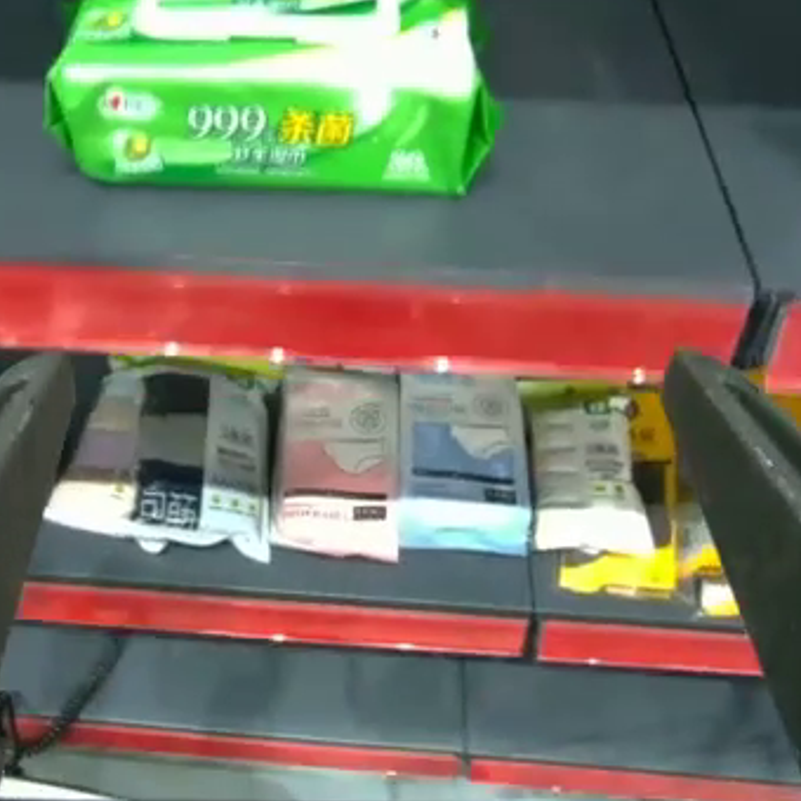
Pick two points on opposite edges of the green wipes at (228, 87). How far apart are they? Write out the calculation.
Real size ≈ 18.8 cm
Endpoints: (48, 87), (486, 87)
Size in the image = 486 − 48 = 438 px
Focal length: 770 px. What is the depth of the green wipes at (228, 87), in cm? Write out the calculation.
Depth = focal length × real size / size in the image = 770 × 18.8 / 438 = 33.1 cm
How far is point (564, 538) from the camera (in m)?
0.70
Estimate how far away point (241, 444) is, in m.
0.75
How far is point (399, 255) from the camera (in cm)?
34.3
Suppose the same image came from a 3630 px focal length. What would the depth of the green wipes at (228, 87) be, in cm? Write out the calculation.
Depth = focal length × real size / size in the image = 3630 × 18.8 / 438 = 155.8 cm
